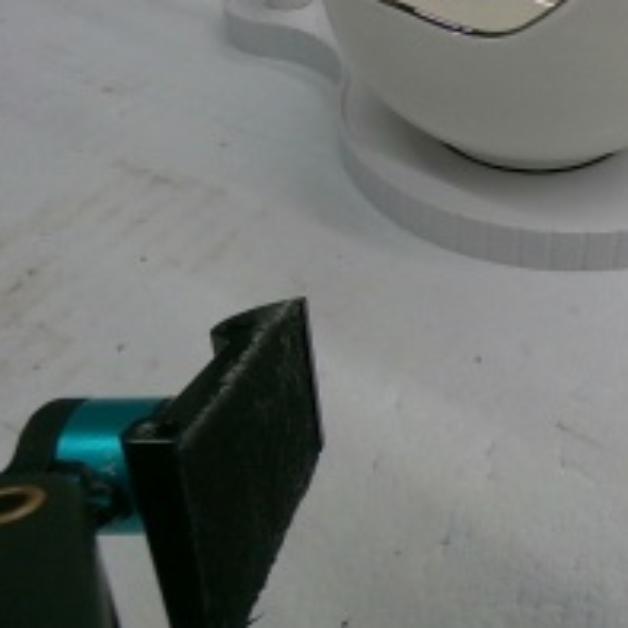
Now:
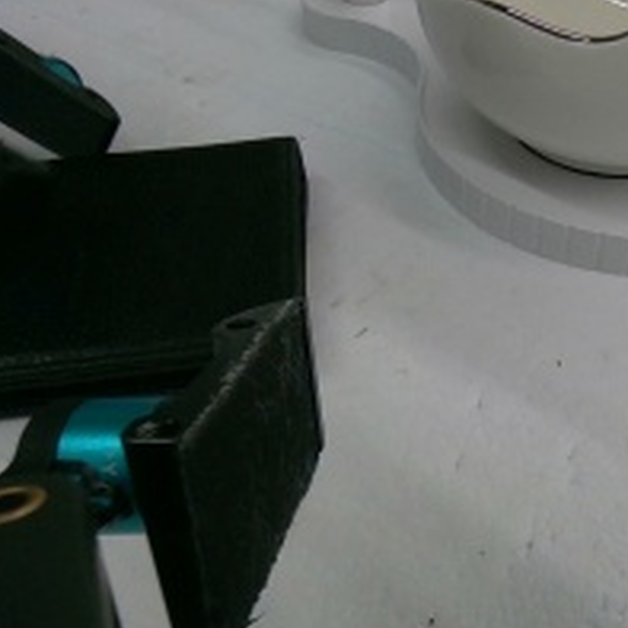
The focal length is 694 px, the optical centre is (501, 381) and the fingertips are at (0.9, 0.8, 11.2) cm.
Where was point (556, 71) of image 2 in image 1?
[467, 70]
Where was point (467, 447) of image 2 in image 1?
[384, 448]
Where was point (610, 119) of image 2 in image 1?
[525, 115]
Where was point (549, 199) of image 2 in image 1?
[469, 196]
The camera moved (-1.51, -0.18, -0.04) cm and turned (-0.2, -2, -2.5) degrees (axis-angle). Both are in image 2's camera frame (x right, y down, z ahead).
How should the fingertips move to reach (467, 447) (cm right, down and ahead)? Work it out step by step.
In image 1: (384, 448)
Lens distortion: small
Without the rotation = (384, 448) rotated by (0.2, 2, 2.5) degrees = (406, 441)
Parallax in x = 406 - 467 = -61 px
Pixels from centre = 406 - 501 = -95 px
Depth = (focal length · move right - pixels from centre · move ahead) / parallax = (694 · (-1.51) - (-95) · (-0.04)) / (-61) = (-1047.94 - 3.8) / (-61) = -1051.74 / (-61) = 17.2 cm
Right of the camera = (x - centre x) · depth / focal length = (467 - 501) · 17.2 / 694 = -0.8 cm
Down from the camera = (y - centre y) · depth / focal length = (447 - 381) · 17.2 / 694 = 1.6 cm
From the fingertips = (right, down, depth) - fingertips = (-0.8, 1.6, 17.2) - (0.9, 0.8, 11.2) = (-1.7, 0.8, 6.0) cm
Would closing now pinch that exact spot? no
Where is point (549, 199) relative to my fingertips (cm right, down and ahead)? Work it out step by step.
In image 1: (469, 196)
Lens distortion: small
Without the rotation = (469, 196) rotated by (0.2, 2, 2.5) degrees = (501, 193)
Parallax in x = 501 - 549 = -48 px
Pixels from centre = 501 - 501 = 0 px
Depth = (focal length · move right - pixels from centre · move ahead) / parallax = (694 · (-1.51) - 0 · (-0.04)) / (-48) = (-1047.94 - 0) / (-48) = -1047.94 / (-48) = 21.8 cm
Right of the camera = (x - centre x) · depth / focal length = (549 - 501) · 21.8 / 694 = 1.5 cm
Down from the camera = (y - centre y) · depth / focal length = (199 - 381) · 21.8 / 694 = -5.7 cm
From the fingertips = (right, down, depth) - fingertips = (1.5, -5.7, 21.8) - (0.9, 0.8, 11.2) = (0.6, -6.5, 10.6) cm
Would closing now pinch that exact spot? no
